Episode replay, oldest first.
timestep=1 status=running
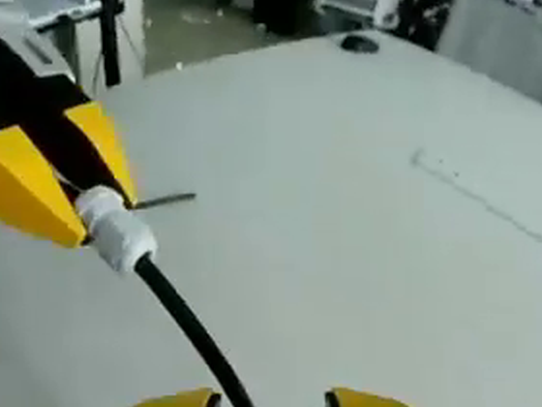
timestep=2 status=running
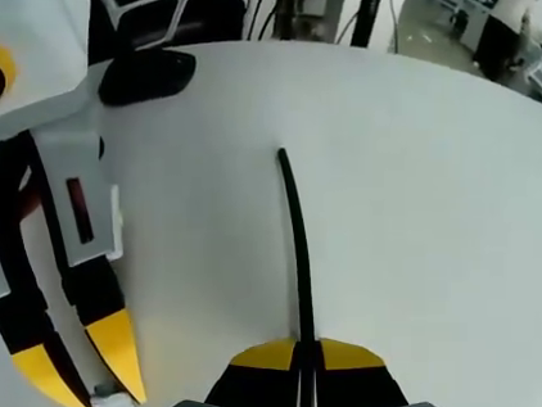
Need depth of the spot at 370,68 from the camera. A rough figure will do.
27 centimetres
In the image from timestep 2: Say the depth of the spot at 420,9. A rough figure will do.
289 centimetres
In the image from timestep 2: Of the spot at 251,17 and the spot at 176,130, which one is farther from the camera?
the spot at 251,17
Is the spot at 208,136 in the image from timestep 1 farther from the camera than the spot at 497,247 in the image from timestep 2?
yep
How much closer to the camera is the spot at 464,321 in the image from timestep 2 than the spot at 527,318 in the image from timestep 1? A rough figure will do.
23 centimetres
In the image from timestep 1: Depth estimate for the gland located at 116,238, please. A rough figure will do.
12 centimetres
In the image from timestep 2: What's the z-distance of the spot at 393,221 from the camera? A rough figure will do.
16 centimetres
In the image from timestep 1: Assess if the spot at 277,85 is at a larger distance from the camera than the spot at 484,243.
yep
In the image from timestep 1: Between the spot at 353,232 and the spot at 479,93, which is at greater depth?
the spot at 479,93
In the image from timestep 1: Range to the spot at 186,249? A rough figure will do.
38 centimetres
